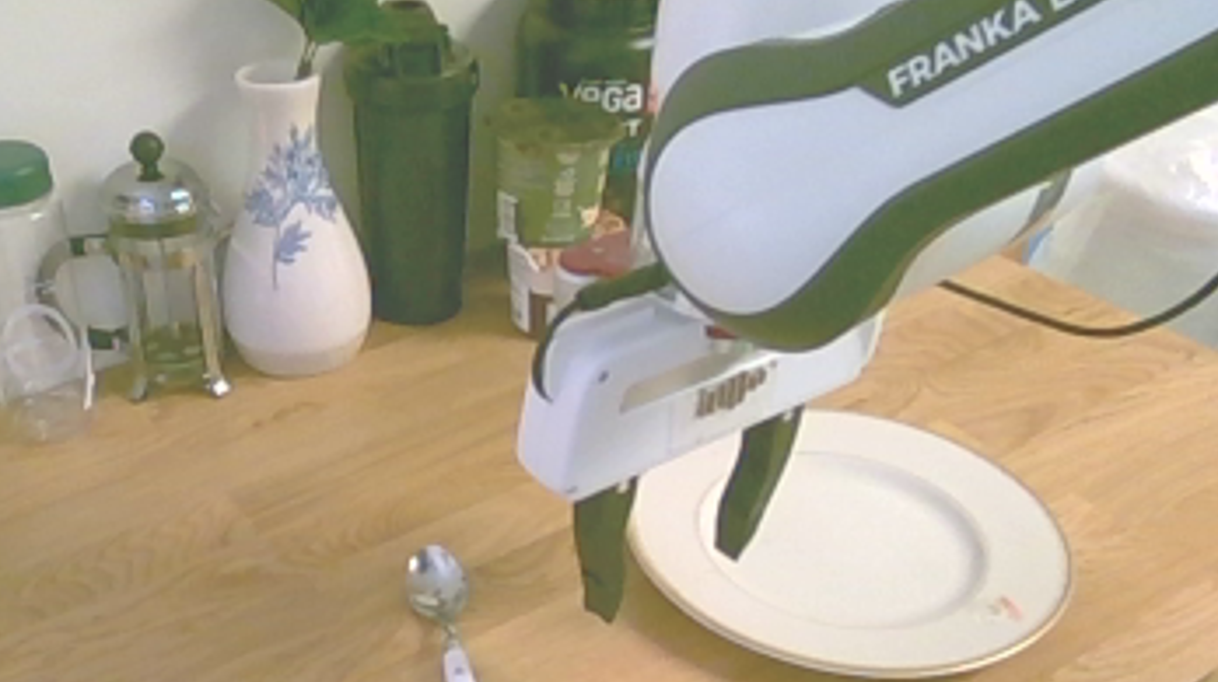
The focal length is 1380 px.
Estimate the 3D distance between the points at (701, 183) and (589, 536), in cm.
26.1
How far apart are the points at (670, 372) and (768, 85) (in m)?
0.199
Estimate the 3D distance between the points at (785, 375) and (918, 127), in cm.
26.7
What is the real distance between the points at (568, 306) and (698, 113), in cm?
14.0
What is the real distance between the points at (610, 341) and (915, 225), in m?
0.183
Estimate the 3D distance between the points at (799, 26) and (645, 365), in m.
0.147
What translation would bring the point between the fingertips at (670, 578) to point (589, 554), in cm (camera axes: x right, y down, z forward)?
-4.7, -1.4, -4.2
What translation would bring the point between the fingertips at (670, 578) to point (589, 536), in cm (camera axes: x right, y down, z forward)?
-4.8, -2.2, -5.1
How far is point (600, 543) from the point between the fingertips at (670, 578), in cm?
7.5
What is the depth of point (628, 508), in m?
0.643
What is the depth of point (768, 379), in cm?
63.8
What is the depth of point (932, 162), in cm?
38.3
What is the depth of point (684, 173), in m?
0.435
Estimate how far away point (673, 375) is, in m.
0.601
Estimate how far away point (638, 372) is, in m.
0.582
